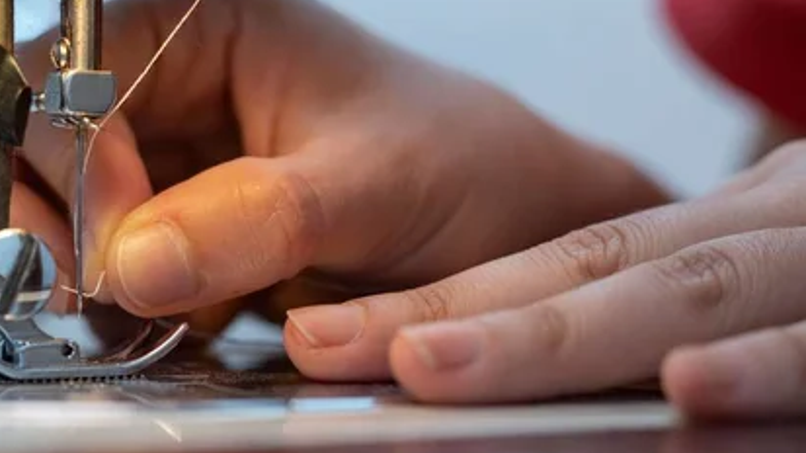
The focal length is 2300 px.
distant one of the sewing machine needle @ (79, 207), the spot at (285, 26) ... the spot at (285, 26)
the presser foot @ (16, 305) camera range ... 30.5 cm
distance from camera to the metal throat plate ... 30.9 cm
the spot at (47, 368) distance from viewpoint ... 32.0 cm
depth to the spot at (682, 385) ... 27.1 cm
